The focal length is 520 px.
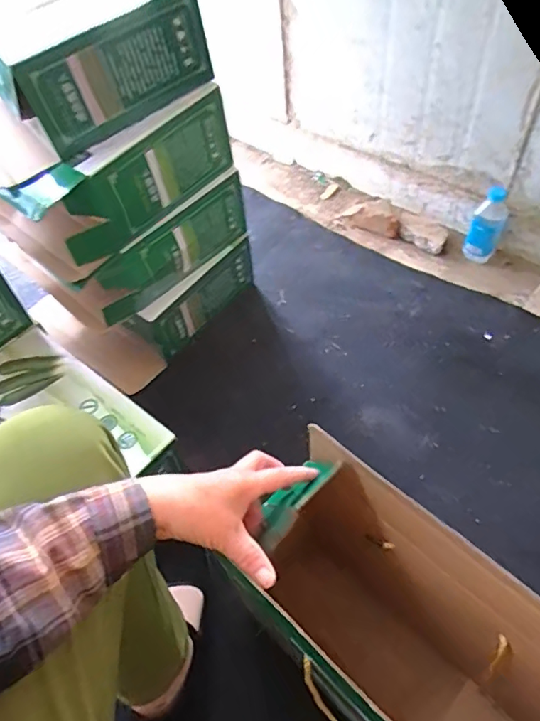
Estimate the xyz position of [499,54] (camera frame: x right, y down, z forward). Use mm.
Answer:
(397, -530, 897)

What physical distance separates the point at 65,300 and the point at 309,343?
19.14 inches

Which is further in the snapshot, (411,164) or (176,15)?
(411,164)

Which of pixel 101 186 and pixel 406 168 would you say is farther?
pixel 406 168

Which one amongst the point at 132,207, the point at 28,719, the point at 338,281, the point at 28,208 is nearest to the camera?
the point at 28,719

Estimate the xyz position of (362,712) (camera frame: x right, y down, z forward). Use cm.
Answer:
(8.5, 32.1, 47.2)

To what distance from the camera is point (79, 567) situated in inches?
14.18

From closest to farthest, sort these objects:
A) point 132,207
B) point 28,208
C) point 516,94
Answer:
point 28,208 < point 132,207 < point 516,94

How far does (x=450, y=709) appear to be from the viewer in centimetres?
62.3

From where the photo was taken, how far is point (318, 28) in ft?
3.64

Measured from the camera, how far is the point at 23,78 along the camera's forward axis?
0.64 metres

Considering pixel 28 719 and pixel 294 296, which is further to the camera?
pixel 294 296

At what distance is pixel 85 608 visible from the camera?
0.36m

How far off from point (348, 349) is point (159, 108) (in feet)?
1.74

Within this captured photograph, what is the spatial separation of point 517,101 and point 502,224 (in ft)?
0.79

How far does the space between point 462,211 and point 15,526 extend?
1100 mm

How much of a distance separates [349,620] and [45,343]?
0.64 m

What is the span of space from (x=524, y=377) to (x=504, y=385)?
37 mm

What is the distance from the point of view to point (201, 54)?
0.77 m

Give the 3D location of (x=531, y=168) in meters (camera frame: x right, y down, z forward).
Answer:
(0.500, -0.367, 0.990)

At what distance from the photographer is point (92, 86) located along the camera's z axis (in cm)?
71.1

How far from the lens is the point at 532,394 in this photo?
0.88m

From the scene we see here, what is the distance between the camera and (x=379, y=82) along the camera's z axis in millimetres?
1097
